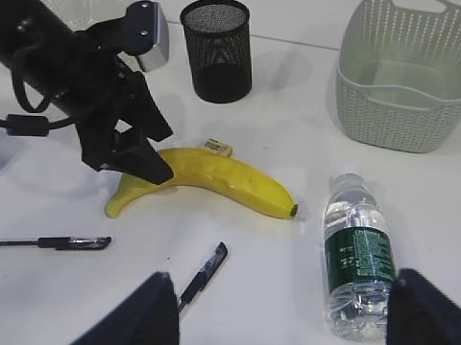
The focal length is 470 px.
> If a finger tracing straight across the picture must touch the curved yellow banana before the bottle located at (356, 245), does it start from the right or left?
Left.
> Going sideways from the left border of the picture to the bottle located at (356, 245), would the path cross the curved yellow banana's horizontal position?
Yes.
> Counting pixel rows from the top of the image, which of the bottle located at (356, 245) or the curved yellow banana has the higher row index?
The bottle.
